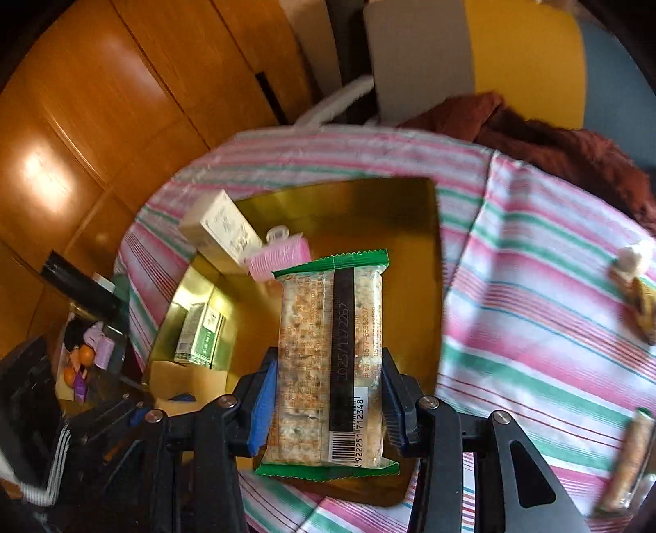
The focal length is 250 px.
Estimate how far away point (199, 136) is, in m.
0.756
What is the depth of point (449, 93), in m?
0.566
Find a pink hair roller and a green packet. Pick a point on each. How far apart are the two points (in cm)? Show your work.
Pink hair roller: at (283, 250), depth ~ 26.0 cm
Green packet: at (326, 424), depth ~ 9.1 cm
Difference in the image plane ~ 10.4 cm
Depth difference = 26.0 - 9.1 = 16.9 cm
Total distance = sqrt(difference in the image plane**2 + depth difference**2) = sqrt(10.4**2 + 16.9**2) = 19.8 cm
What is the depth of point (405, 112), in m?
0.722
